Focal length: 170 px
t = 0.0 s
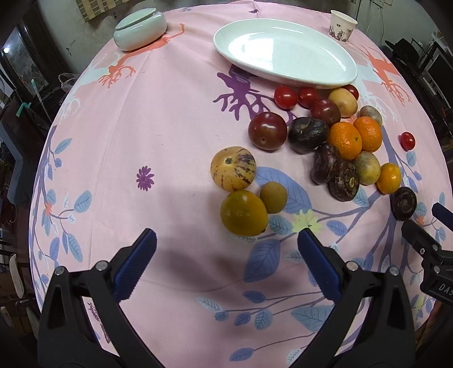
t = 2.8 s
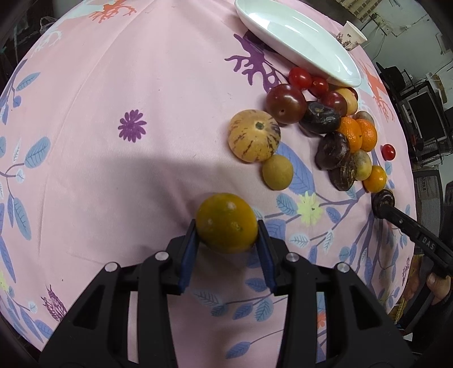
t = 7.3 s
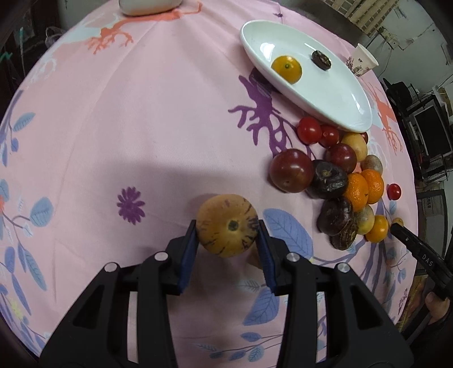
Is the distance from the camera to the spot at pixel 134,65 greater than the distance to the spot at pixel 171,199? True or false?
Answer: True
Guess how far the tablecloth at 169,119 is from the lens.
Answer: By my estimate, the tablecloth at 169,119 is 15.1 centimeters from the camera.
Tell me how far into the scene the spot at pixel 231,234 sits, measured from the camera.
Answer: From where the picture was taken, the spot at pixel 231,234 is about 9.7 centimeters away.
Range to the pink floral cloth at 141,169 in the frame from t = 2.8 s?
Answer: Along the camera's viewing axis, the pink floral cloth at 141,169 in the frame from t = 2.8 s is 11.8 centimeters out.
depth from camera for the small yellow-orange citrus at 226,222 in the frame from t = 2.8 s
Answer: The photo places the small yellow-orange citrus at 226,222 in the frame from t = 2.8 s at a depth of 9.5 centimeters.
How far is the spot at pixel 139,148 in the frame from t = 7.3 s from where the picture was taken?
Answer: The depth at the spot at pixel 139,148 in the frame from t = 7.3 s is 13.6 centimeters.
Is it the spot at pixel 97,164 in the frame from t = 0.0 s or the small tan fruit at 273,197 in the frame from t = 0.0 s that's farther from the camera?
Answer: Of the spot at pixel 97,164 in the frame from t = 0.0 s and the small tan fruit at 273,197 in the frame from t = 0.0 s, the one sitting further away is the spot at pixel 97,164 in the frame from t = 0.0 s.
